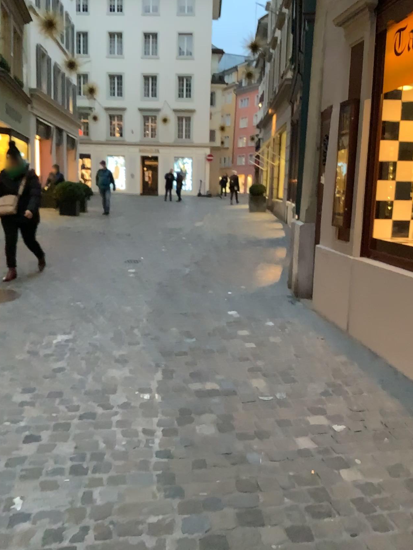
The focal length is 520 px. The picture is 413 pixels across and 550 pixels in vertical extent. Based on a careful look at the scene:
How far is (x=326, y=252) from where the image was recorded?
4586 millimetres

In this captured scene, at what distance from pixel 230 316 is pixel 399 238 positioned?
1492 mm

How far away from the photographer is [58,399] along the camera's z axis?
9.54 feet

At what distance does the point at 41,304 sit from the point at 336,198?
2817 mm

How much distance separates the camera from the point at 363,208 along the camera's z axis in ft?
13.0

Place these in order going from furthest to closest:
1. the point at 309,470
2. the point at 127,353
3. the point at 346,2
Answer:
the point at 346,2
the point at 127,353
the point at 309,470

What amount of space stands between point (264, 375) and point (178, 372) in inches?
21.1

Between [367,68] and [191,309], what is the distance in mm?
2402

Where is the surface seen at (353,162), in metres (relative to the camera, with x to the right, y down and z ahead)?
(1.14, -0.88, 4.05)

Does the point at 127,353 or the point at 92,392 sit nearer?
the point at 92,392

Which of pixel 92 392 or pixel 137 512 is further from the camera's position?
pixel 92 392

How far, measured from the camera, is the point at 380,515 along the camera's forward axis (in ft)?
6.47

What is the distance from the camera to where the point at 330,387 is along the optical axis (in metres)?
3.06

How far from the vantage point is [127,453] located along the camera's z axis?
7.79 feet

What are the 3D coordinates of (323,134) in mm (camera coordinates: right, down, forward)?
(1062, -1269, 4700)

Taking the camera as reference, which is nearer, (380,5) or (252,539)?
(252,539)

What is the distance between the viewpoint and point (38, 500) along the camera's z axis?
2.05m

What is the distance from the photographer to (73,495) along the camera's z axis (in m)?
2.07

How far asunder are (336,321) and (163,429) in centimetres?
214

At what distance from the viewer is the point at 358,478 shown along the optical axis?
219cm

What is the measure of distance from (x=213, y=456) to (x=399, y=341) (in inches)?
62.0

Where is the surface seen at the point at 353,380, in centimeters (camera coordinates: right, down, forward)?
(88, 63, 316)

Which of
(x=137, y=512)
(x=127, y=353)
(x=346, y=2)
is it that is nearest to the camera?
(x=137, y=512)
